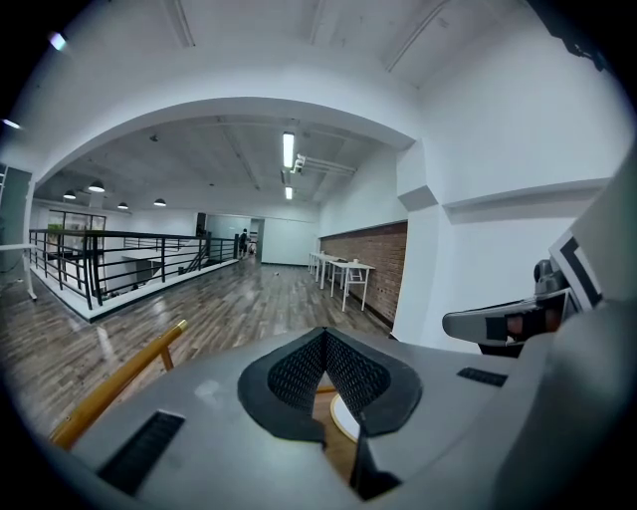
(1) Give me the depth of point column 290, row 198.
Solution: From the viewpoint of this photo, point column 290, row 198 is 553 centimetres away.
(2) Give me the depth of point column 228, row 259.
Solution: From the viewpoint of this photo, point column 228, row 259 is 537 centimetres away.
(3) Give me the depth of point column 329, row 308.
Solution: From the viewpoint of this photo, point column 329, row 308 is 244 centimetres away.
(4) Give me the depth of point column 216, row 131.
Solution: From the viewpoint of this photo, point column 216, row 131 is 227 centimetres away.
